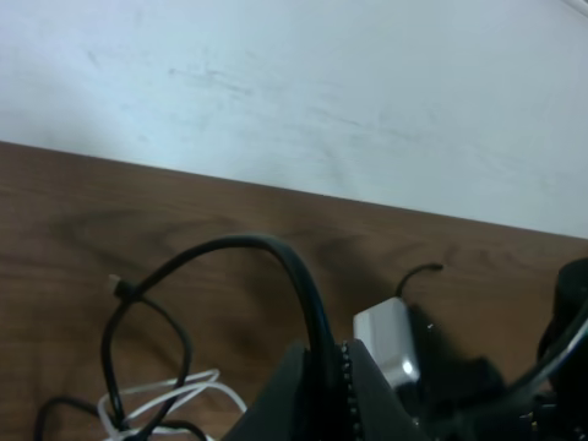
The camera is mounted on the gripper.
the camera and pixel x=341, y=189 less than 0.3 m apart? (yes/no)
no
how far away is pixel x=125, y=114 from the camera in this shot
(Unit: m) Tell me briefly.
The z-distance from the camera to pixel x=125, y=114 is 0.424 m.
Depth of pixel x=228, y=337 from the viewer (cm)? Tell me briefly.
The range from the camera to pixel x=228, y=337 is 41.6 cm.
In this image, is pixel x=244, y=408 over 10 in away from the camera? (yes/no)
yes
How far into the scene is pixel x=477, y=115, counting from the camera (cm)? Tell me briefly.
The distance between the lens and pixel x=477, y=115 is 49.1 cm.
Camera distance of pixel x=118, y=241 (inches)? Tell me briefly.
The camera is separated from pixel x=118, y=241 by 16.7 in.
